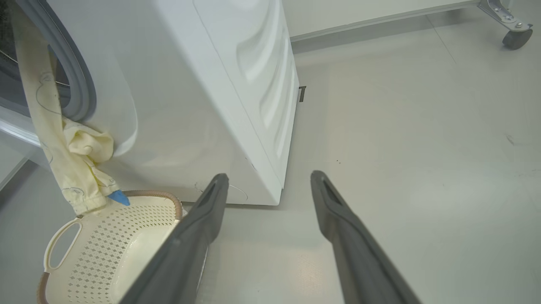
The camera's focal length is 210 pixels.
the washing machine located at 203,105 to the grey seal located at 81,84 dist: 176 mm.
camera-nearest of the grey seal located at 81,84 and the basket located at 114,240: The grey seal.
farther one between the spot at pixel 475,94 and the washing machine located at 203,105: The spot at pixel 475,94.
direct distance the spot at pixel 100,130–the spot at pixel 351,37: 803 mm.
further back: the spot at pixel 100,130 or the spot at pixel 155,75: The spot at pixel 100,130.
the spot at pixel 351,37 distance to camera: 750 mm.
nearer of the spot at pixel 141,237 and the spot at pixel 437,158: The spot at pixel 437,158.
